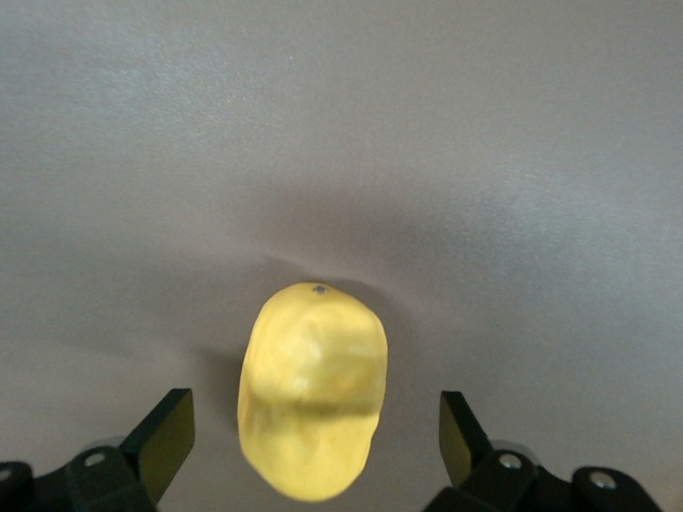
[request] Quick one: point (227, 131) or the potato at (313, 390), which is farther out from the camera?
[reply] Point (227, 131) is deeper.
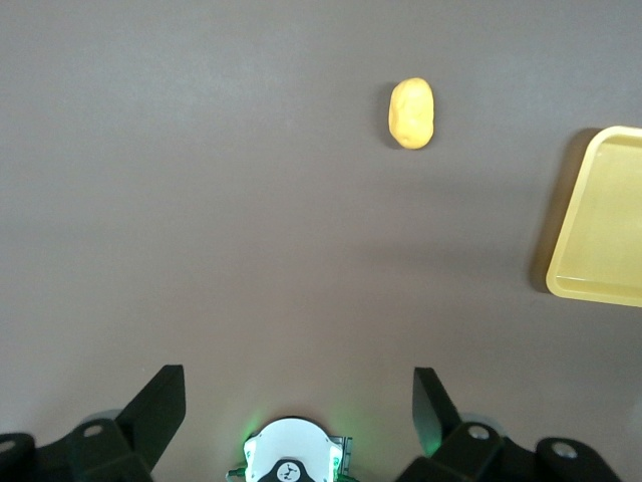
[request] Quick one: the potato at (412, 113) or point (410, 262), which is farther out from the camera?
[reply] Point (410, 262) is deeper.
